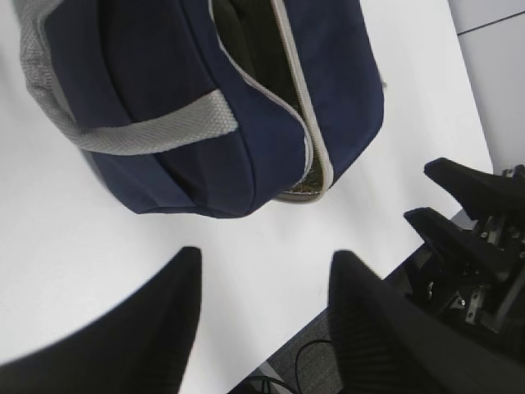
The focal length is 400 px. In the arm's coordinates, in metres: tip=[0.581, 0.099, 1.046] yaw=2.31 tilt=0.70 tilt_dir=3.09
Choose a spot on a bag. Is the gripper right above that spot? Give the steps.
Bag: pixel (216, 108)
Going straight down, the gripper lands at: (102, 245)
Error right in the picture ≈ 0.005 m
Error up in the picture ≈ 0.070 m
Picture right, in the arm's axes = (cos(yaw), sin(yaw)) = (cos(2.31), sin(2.31)) = (-0.674, 0.739)
Picture up, in the arm's axes = (-sin(yaw), cos(yaw)) = (-0.739, -0.674)
Move = error right · picture right + error up · picture up = 0.005 · (-0.674, 0.739) + 0.070 · (-0.739, -0.674) = (-0.055, -0.043) m
Target = tip + move = (0.581, 0.099) + (-0.055, -0.043) = (0.526, 0.056) m
Distance to move = √((-0.055)² + (-0.043)²) = 0.070 m
Lined up (within 0.02 m)? 0.070 ≥ 0.02, so no
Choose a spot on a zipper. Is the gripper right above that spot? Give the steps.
Zipper: pixel (325, 162)
Going straight down, the gripper lands at: (102, 245)
Error right in the picture ≈ 0.098 m
Error up in the picture ≈ 0.059 m
Picture right, in the arm's axes = (cos(yaw), sin(yaw)) = (cos(2.31), sin(2.31)) = (-0.674, 0.739)
Picture up, in the arm's axes = (-sin(yaw), cos(yaw)) = (-0.739, -0.674)
Move = error right · picture right + error up · picture up = 0.098 · (-0.674, 0.739) + 0.059 · (-0.739, -0.674) = (-0.110, 0.033) m
Target = tip + move = (0.581, 0.099) + (-0.110, 0.033) = (0.471, 0.132) m
Distance to move = √((-0.110)² + 0.033²) = 0.115 m
Lined up (within 0.02 m)? 0.115 ≥ 0.02, so no
